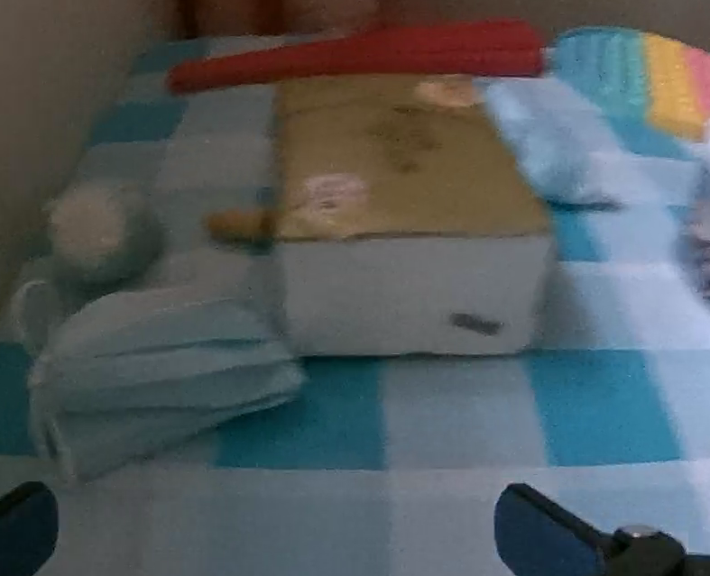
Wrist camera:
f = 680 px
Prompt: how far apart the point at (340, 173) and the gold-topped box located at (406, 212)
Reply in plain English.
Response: The direct distance between the point at (340, 173) and the gold-topped box located at (406, 212) works out to 3.0 cm.

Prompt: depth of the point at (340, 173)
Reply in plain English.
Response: The distance from the camera to the point at (340, 173) is 23.0 cm.

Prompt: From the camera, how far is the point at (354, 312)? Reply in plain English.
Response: The depth of the point at (354, 312) is 22.8 cm.

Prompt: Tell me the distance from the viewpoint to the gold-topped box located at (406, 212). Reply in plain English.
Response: The estimated depth of the gold-topped box located at (406, 212) from the camera is 21.5 cm.

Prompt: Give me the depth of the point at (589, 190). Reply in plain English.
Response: Measured from the camera, the point at (589, 190) is 33.2 cm away.

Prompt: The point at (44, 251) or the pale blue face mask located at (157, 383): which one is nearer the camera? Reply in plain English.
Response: Depth-wise, of the point at (44, 251) and the pale blue face mask located at (157, 383), the nearer is the pale blue face mask located at (157, 383).

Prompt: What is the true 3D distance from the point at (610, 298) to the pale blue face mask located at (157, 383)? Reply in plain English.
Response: The actual distance between the point at (610, 298) and the pale blue face mask located at (157, 383) is close to 19.2 cm.

